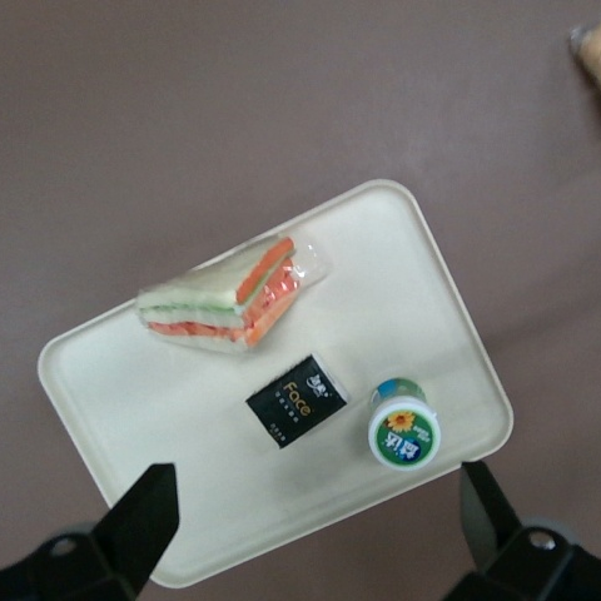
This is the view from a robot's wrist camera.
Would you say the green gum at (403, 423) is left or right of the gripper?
Right.
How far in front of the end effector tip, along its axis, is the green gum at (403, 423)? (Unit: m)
0.198 m.
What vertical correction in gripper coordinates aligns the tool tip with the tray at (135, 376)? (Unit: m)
0.054 m down.
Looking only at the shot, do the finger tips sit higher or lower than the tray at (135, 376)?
Lower.
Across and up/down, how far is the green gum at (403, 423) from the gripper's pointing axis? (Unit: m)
0.046 m to the right, 0.064 m down.
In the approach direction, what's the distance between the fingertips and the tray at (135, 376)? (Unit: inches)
11.3 in.
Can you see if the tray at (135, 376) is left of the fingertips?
Yes.
